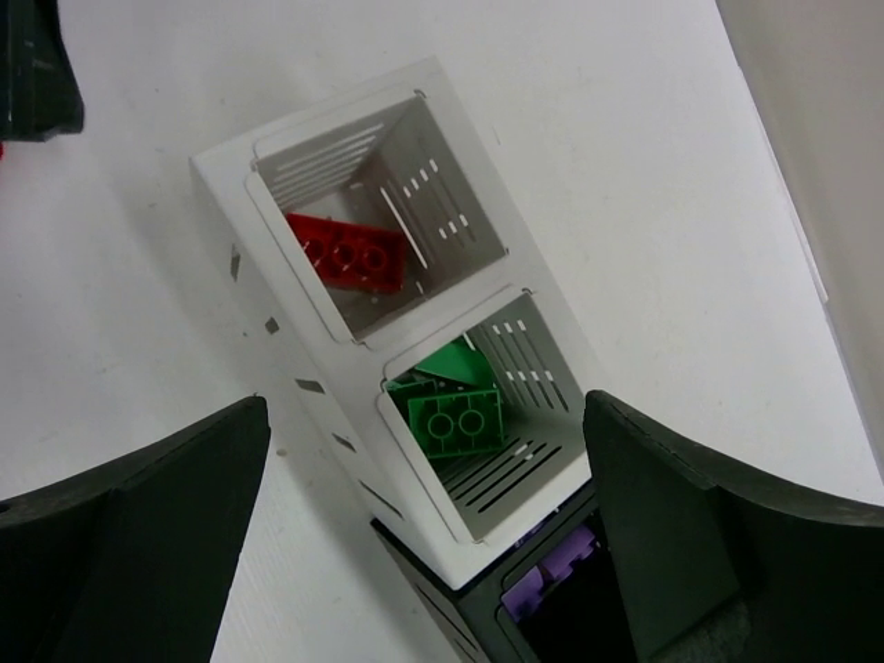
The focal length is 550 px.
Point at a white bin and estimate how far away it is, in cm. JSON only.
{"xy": [388, 155], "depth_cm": 26.6}
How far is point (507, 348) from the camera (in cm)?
27.5
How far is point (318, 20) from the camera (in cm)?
33.7
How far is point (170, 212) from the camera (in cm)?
29.7
